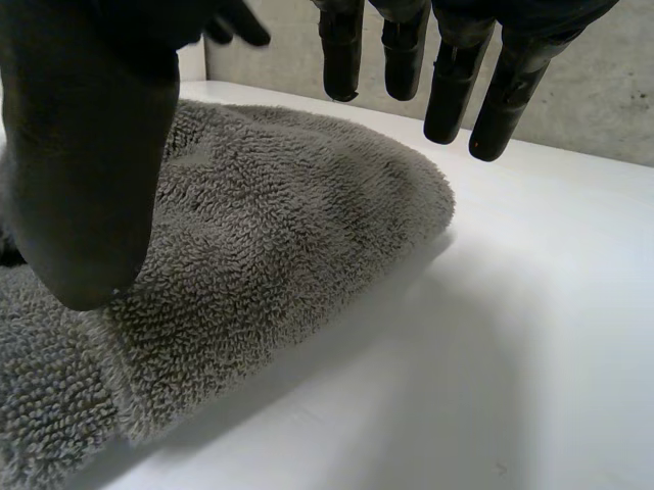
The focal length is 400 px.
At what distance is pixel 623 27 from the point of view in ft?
1.515

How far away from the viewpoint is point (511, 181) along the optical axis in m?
0.436

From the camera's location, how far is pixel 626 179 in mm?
457

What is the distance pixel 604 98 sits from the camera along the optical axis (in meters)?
0.495

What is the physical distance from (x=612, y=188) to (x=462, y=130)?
227 millimetres

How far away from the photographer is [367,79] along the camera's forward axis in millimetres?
676

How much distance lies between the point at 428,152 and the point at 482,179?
94 millimetres

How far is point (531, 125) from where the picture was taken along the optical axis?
553 mm

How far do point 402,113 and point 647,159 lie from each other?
33.6 centimetres

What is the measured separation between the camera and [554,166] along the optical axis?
1.579ft

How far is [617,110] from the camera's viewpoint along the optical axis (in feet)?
1.612

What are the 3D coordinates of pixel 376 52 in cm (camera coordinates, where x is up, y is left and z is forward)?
(30.7, -8.6, 64.9)

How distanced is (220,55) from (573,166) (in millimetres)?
713

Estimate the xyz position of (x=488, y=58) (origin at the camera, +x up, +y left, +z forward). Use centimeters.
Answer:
(25.5, -23.0, 55.6)

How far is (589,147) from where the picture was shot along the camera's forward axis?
0.522 meters

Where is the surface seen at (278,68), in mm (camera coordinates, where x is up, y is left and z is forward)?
(335, 87, 778)

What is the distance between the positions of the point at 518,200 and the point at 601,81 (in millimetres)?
237

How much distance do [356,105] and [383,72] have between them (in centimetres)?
7.5
